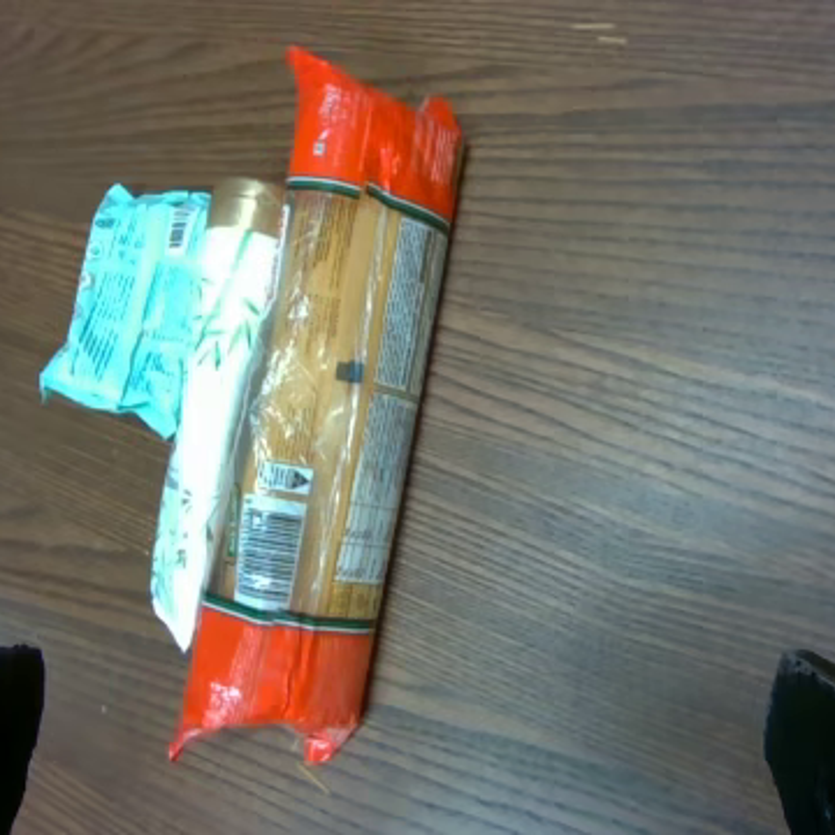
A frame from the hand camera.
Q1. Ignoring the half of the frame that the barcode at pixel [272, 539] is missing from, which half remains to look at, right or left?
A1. left

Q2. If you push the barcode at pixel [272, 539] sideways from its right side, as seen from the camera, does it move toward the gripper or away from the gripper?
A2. away from the gripper

